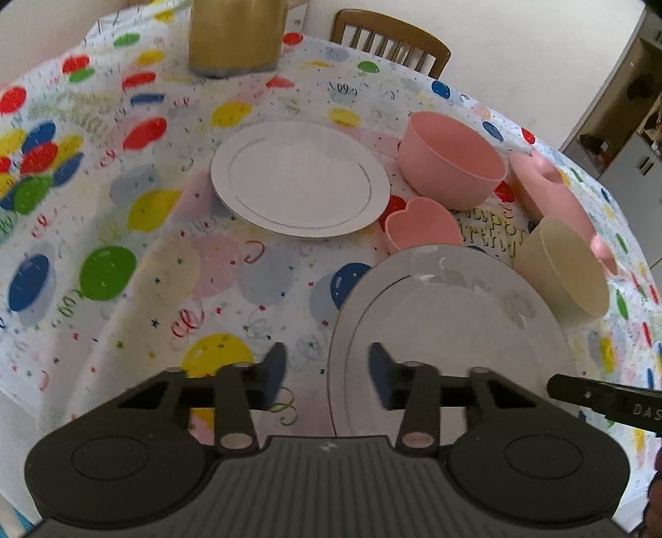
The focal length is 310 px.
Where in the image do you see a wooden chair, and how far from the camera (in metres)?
(389,42), 0.945 metres

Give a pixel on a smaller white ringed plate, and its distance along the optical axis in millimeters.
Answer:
(300,178), 264 millimeters

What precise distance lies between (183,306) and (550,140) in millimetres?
1617

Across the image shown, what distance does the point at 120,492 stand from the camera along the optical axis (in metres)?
0.036

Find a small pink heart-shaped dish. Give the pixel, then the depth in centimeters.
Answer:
(422, 226), 24.7 centimeters

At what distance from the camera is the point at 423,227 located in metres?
0.246

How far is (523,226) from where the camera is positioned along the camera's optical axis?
31.4 cm

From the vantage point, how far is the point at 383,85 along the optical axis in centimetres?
43.0

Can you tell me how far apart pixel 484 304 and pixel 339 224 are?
130mm

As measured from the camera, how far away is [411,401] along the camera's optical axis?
0.248 ft

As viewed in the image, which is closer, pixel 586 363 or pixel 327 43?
pixel 586 363

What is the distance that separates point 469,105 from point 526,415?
1.983 ft

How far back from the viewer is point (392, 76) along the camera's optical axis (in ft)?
1.526

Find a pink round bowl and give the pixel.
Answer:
(451, 162)

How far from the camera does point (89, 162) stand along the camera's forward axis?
8.42 inches

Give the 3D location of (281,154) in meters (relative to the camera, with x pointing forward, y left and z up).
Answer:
(0.275, 0.043, 0.114)

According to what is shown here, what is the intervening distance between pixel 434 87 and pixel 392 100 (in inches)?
6.36

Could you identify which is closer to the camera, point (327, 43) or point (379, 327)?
point (379, 327)

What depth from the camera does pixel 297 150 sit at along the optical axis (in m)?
0.284

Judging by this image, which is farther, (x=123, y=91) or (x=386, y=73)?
(x=386, y=73)

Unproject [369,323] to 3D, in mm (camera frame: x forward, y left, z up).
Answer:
(188, -26, -29)
